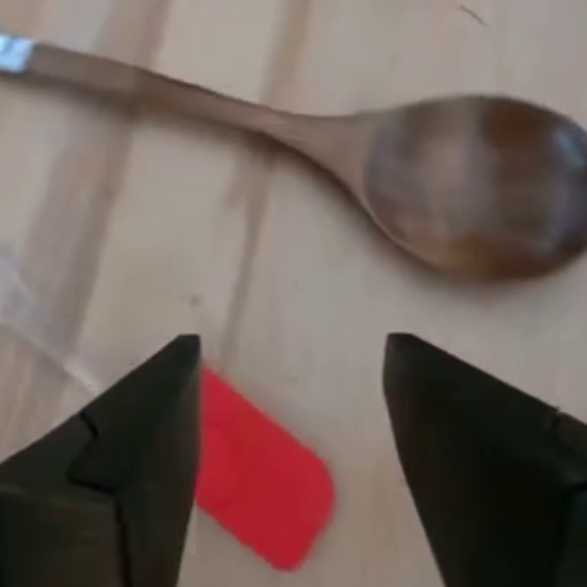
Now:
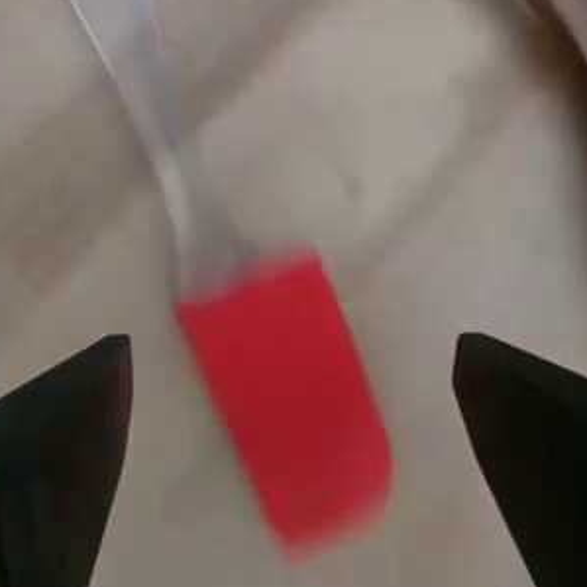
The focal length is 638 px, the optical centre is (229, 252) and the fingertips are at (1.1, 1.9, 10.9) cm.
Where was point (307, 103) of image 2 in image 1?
[138, 267]
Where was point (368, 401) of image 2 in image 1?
[297, 444]
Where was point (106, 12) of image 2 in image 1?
out of view
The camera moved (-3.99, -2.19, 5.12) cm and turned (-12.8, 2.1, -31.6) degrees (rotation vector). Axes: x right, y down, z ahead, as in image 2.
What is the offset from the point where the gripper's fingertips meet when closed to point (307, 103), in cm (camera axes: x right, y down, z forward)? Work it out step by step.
Same point in image 1: (138, 267)
Lens distortion: small
Without the rotation = (138, 267) rotated by (12.8, -2.1, 31.6) degrees = (157, 71)
Parallax in x = 157 - 307 = -150 px
Pixels from centre = 157 - 229 = -72 px
Depth = (focal length * move right - pixels from centre * move ahead) / parallax = (638 * (-3.99) - (-72) * 5.12) / (-150) = (-2545.62 - (-368.64)) / (-150) = -2176.98 / (-150) = 14.5 cm
Right of the camera = (x - centre x) * depth / focal length = (307 - 229) * 14.5 / 638 = 1.8 cm
Down from the camera = (y - centre y) * depth / focal length = (103 - 252) * 14.5 / 638 = -3.4 cm
From the fingertips = (right, down, depth) - fingertips = (1.8, -3.4, 14.5) - (1.1, 1.9, 10.9) = (0.7, -5.3, 3.6) cm
Between the fingers? no
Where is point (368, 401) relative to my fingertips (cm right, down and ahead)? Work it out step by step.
Same point in image 1: (297, 444)
Lens distortion: small
Without the rotation = (297, 444) rotated by (12.8, -2.1, 31.6) degrees = (204, 303)
Parallax in x = 204 - 368 = -164 px
Pixels from centre = 204 - 229 = -25 px
Depth = (focal length * move right - pixels from centre * move ahead) / parallax = (638 * (-3.99) - (-25) * 5.12) / (-164) = (-2545.62 - (-128)) / (-164) = -2417.62 / (-164) = 14.7 cm
Right of the camera = (x - centre x) * depth / focal length = (368 - 229) * 14.7 / 638 = 3.2 cm
Down from the camera = (y - centre y) * depth / focal length = (401 - 252) * 14.7 / 638 = 3.4 cm
From the fingertips = (right, down, depth) - fingertips = (3.2, 3.4, 14.7) - (1.1, 1.9, 10.9) = (2.1, 1.5, 3.8) cm
Between the fingers? no
